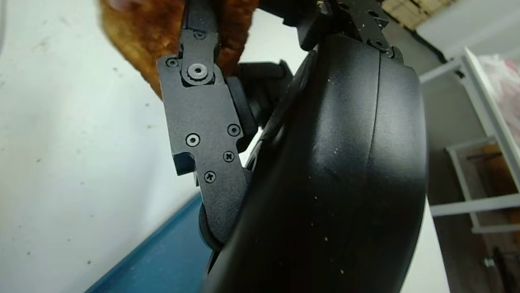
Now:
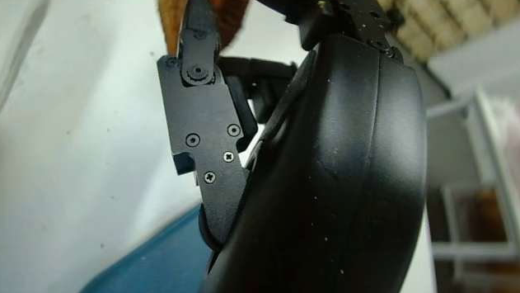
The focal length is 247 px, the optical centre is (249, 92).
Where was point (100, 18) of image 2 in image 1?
[58, 42]
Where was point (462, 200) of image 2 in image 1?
[469, 158]
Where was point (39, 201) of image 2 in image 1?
[20, 229]
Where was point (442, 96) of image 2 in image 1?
[435, 58]
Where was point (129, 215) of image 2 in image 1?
[112, 229]
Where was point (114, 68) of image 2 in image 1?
[78, 89]
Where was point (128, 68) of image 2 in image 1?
[93, 87]
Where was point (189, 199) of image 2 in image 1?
[173, 204]
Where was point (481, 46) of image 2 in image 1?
[467, 5]
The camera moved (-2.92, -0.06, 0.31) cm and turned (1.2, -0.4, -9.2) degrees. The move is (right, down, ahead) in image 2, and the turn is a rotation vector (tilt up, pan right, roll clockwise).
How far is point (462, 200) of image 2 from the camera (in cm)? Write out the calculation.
In image 1: (469, 158)
Lens distortion: small
Corrected for the turn = (469, 158) rotated by (-1.2, 0.4, 9.2) degrees = (460, 199)
Shift in x = 460 − 462 = -2 px, too small to triangulate
Depth by eye ≈ 217.3 cm
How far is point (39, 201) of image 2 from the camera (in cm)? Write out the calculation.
In image 1: (20, 229)
Lens distortion: too large to triangulate
Depth by eye ≈ 15.4 cm
